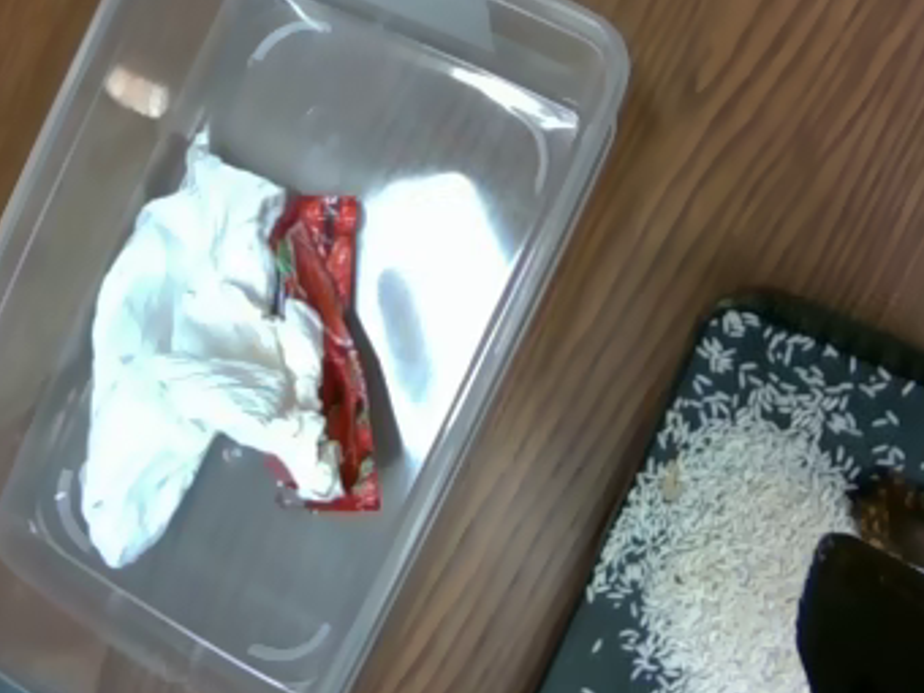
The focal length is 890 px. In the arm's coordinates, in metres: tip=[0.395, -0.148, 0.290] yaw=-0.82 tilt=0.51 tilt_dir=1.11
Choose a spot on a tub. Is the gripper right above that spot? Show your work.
Tub: pixel (547, 44)
Where the gripper would land: (510, 368)
Error right in the image ≈ 0.018 m
Error up in the image ≈ 0.122 m
Image right, in the arm's axes = (cos(yaw), sin(yaw)) = (cos(-0.82), sin(-0.82)) = (0.682, -0.731)
Image up, in the arm's axes = (-sin(yaw), cos(yaw)) = (0.731, 0.682)
Move = error right * image right + error up * image up = 0.018 * (0.682, -0.731) + 0.122 * (0.731, 0.682) = (0.101, 0.070) m
Goal = tip + move = (0.395, -0.148) + (0.101, 0.070) = (0.496, -0.078) m
Length of the move = sqrt(0.101^2 + 0.070^2) = 0.123 m
Lined up (within 0.02 m)? 0.123 >= 0.02, so no
